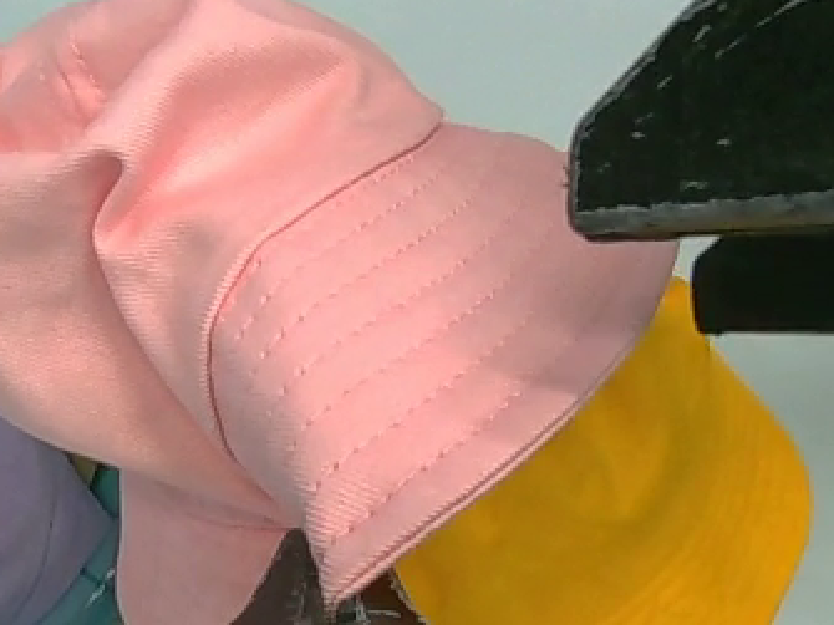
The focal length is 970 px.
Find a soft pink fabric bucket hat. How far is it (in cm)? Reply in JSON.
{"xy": [227, 267], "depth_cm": 14.3}
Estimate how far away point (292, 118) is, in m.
0.156
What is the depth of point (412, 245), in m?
0.139
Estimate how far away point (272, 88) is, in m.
0.158
